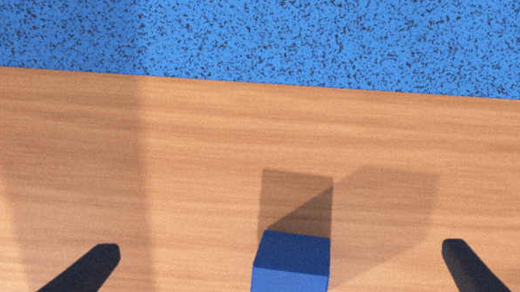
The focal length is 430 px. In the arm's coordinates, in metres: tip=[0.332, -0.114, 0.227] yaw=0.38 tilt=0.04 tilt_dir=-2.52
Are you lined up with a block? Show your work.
Block: at (289, 284)
Where the gripper would land: (311, 123)
Offset right in the image ≈ -0.011 m
Offset up in the image ≈ -0.078 m
Image right, in the arm's axes = (cos(yaw), sin(yaw)) = (cos(0.38), sin(0.38)) = (0.929, 0.371)
Image up, in the arm's axes = (-sin(yaw), cos(yaw)) = (-0.371, 0.929)
Move = offset right × image right + offset up × image up = -0.011 × (0.929, 0.371) + (-0.078) × (-0.371, 0.929) = (0.019, -0.077) m
New position = tip + move = (0.332, -0.114) + (0.019, -0.077) = (0.351, -0.191) m
Distance to move = √(0.019² + (-0.077)²) = 0.079 m
Lined up (within 0.02 m)? 0.079 ≥ 0.02, so no
